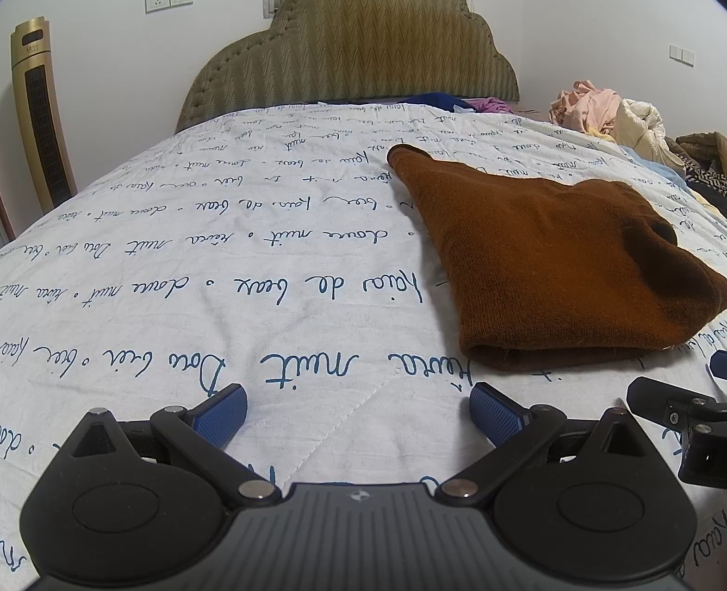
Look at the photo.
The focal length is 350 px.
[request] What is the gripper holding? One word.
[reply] Nothing
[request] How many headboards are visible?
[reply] Just one
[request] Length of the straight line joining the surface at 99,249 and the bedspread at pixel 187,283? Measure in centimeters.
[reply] 13.7
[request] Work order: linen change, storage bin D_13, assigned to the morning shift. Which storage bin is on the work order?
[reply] The work order lists storage bin D_13.
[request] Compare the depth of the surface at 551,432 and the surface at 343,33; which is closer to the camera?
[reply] surface at 551,432
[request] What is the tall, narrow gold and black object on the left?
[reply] It looks like a tower fan or heater.
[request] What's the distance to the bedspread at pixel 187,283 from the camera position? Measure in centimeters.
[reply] 21.3
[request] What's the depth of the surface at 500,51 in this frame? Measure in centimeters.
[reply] 171.0
